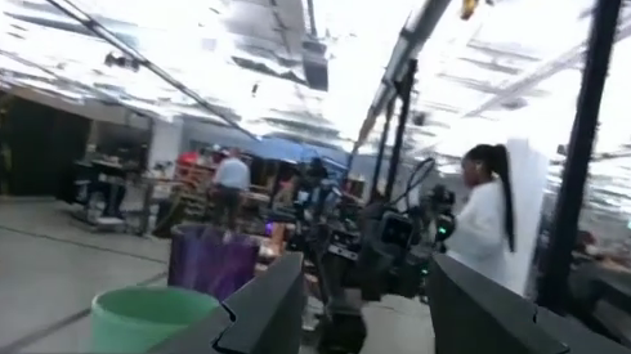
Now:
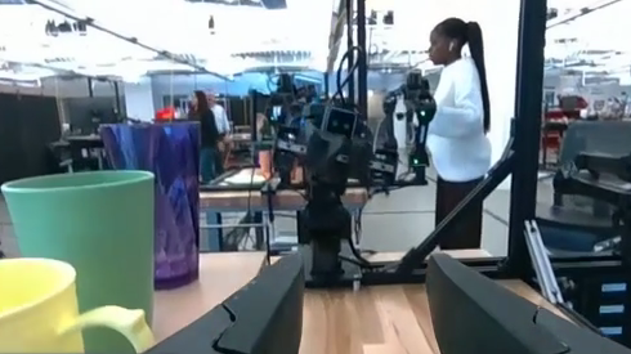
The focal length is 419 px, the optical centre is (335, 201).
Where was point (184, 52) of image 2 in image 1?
[223, 106]
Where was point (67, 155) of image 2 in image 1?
[86, 175]
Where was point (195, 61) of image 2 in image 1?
[230, 116]
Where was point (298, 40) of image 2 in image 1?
[330, 119]
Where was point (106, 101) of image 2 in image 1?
[138, 134]
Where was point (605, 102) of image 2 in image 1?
[613, 242]
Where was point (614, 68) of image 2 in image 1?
[626, 212]
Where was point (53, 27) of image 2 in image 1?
[112, 59]
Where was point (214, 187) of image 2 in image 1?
hidden
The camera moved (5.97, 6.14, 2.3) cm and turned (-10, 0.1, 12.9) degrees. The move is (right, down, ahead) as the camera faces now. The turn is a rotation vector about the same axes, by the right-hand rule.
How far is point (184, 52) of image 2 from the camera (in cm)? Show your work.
Match in image 1: (223, 106)
Lens distortion: small
Corrected for the turn = (223, 106) rotated by (10, -0.1, -12.9) degrees = (189, 55)
Parallax in x = 189 − 184 = 5 px, too small to triangulate
Estimated depth ≈ 508.5 cm
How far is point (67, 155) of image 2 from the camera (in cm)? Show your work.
Match in image 1: (86, 175)
Lens distortion: small
Corrected for the turn = (86, 175) rotated by (10, -0.1, -12.9) degrees = (74, 159)
Parallax in x = 74 − 67 = 7 px, too small to triangulate
Estimated depth ≈ 486.7 cm
